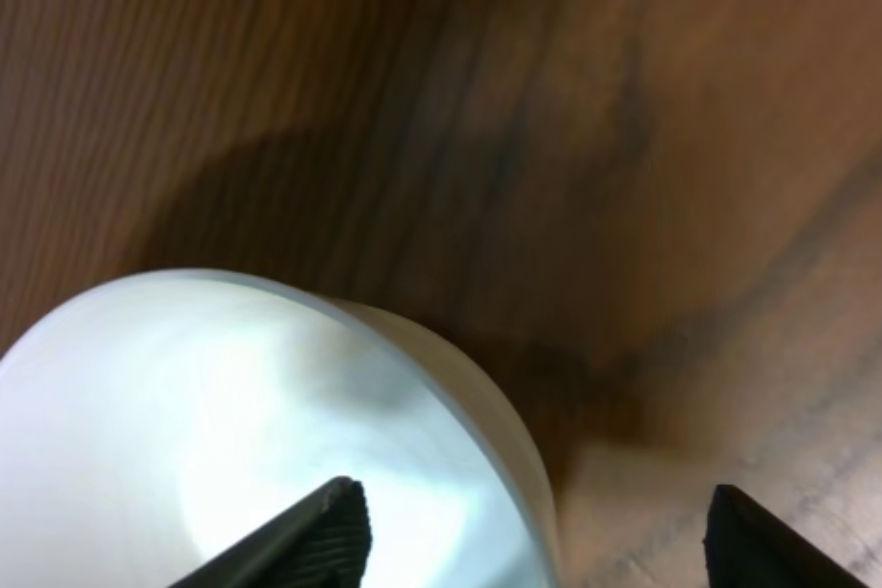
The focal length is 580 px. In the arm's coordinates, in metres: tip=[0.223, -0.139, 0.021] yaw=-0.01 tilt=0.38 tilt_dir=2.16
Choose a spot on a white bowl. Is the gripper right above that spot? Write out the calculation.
White bowl: at (204, 391)
Where the gripper would land: (563, 459)
Error right in the image ~ -0.083 m
Error up in the image ~ 0.013 m
Image right, in the arm's axes = (cos(yaw), sin(yaw)) = (cos(-0.01), sin(-0.01)) = (1.000, -0.010)
Image up, in the arm's axes = (-sin(yaw), cos(yaw)) = (0.010, 1.000)
Move = error right * image right + error up * image up = -0.083 * (1.000, -0.010) + 0.013 * (0.010, 1.000) = (-0.083, 0.014) m
New position = tip + move = (0.223, -0.139) + (-0.083, 0.014) = (0.140, -0.125) m
Distance to move = sqrt((-0.083)**2 + 0.014**2) = 0.084 m
Lined up (within 0.02 m)? 0.084 >= 0.02, so no
